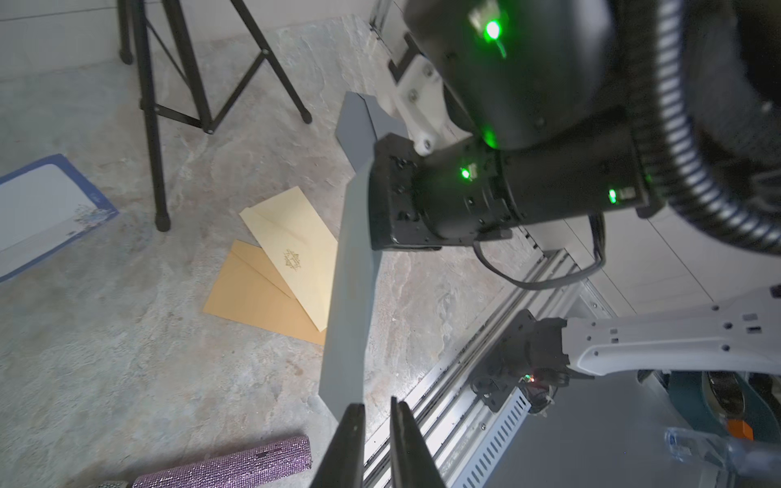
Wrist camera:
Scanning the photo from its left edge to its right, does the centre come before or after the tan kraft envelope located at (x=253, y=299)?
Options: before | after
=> after
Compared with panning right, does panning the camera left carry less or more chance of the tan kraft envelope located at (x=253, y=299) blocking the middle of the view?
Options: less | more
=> more
